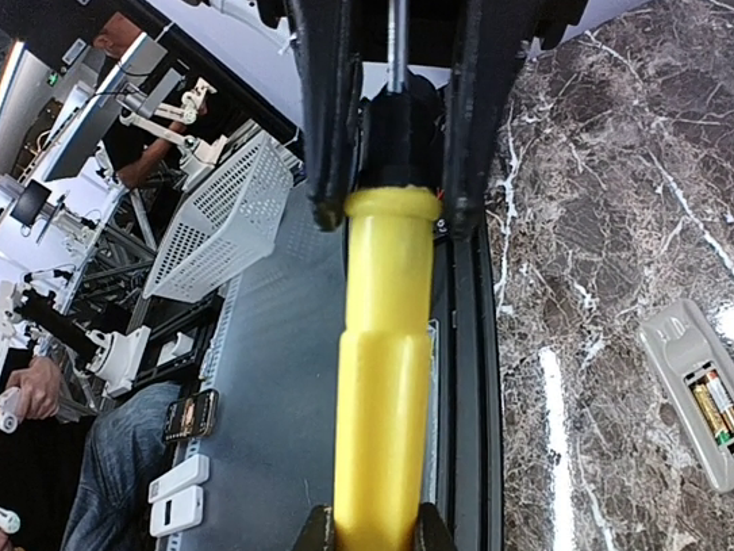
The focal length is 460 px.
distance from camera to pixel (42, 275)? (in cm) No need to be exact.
Pixel (42, 275) sits about 289 centimeters away.

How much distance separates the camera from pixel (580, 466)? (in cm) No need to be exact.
Roughly 28 centimeters from the viewpoint.

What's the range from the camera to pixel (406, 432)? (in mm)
The camera is 77 millimeters from pixel (406, 432).

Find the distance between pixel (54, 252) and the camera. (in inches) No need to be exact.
Roughly 110 inches from the viewpoint.

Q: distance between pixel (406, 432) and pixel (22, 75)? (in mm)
Just about 6000 millimeters.

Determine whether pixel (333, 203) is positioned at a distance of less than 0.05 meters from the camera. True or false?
false

